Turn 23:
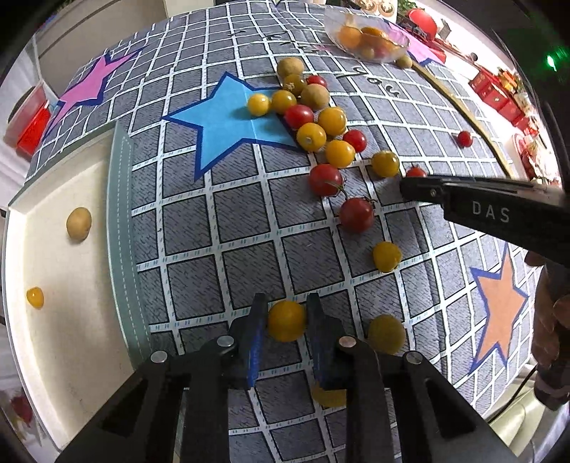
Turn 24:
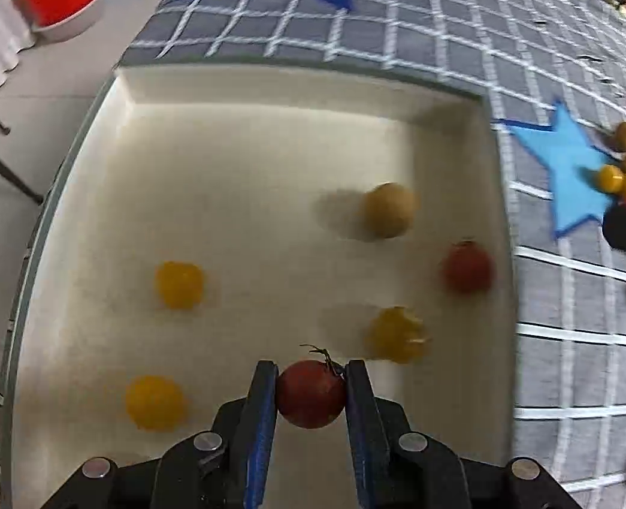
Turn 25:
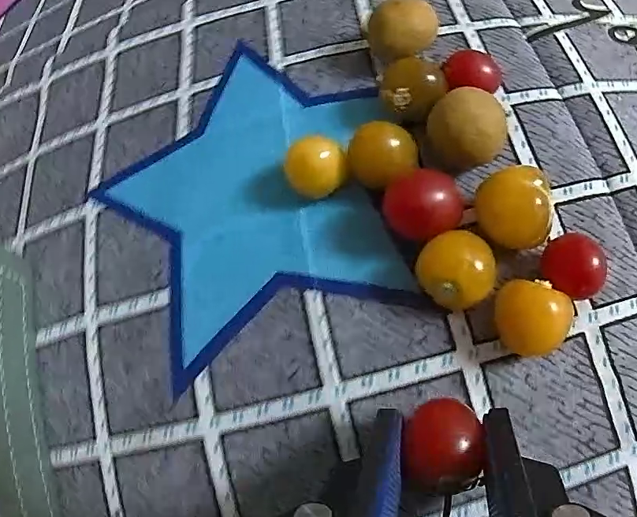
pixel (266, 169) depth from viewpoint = 6.6 inches.
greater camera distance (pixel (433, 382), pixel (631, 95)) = Pixel (631, 95).
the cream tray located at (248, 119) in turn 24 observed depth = 7.9 inches.
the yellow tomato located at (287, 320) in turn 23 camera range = 4.4 inches.
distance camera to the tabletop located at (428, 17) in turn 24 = 10.0 inches.
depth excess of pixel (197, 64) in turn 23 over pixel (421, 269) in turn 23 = 1.2 inches.
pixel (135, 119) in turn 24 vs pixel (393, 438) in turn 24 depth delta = 4.8 inches.
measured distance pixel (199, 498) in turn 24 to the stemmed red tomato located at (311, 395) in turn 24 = 2.2 inches.
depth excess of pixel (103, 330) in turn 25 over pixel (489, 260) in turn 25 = 1.2 inches.
